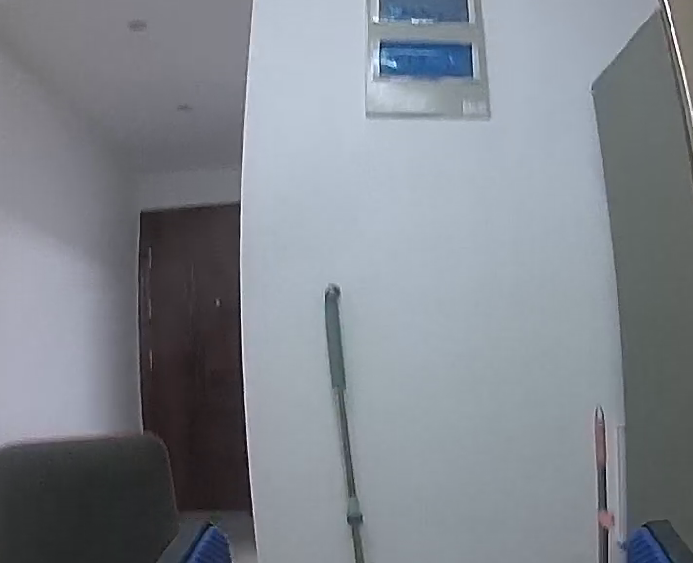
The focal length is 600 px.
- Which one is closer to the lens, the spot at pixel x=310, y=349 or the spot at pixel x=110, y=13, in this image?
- The spot at pixel x=310, y=349.
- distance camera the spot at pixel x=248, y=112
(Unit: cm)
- 156 cm.
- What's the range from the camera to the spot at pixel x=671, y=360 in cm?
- 115 cm.
